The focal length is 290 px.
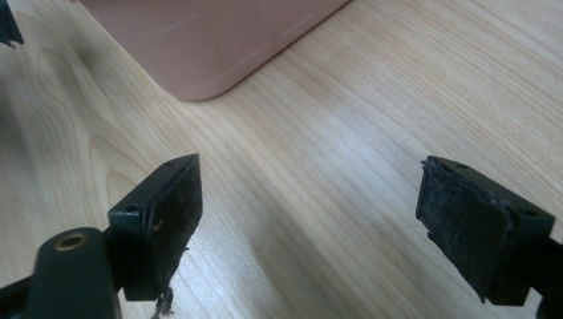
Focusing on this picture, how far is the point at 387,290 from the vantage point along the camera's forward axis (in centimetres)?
11.2

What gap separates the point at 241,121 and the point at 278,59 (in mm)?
44

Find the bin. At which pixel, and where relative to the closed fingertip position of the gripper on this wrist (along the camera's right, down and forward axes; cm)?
(199,40), offset (-4.4, -5.7, 1.1)

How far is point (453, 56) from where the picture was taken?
15.1cm

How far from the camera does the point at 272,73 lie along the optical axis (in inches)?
6.39

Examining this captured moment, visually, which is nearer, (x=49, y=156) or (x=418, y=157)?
(x=418, y=157)

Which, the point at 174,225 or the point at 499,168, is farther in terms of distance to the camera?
the point at 499,168

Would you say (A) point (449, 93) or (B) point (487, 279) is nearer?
(B) point (487, 279)

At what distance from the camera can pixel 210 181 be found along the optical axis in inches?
5.54

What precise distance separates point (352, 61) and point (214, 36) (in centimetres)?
7.6

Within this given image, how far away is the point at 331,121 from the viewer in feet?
0.476

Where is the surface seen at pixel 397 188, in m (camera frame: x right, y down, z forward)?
(0.051, 0.013, 0.127)

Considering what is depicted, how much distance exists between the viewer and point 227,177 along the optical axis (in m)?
0.140

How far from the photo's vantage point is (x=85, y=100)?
0.174 meters

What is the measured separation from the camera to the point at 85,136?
6.43 inches

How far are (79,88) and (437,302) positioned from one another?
22.2 centimetres

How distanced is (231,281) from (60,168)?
0.116m

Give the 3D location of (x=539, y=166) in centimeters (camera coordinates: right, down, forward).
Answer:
(11.1, 0.3, 12.2)
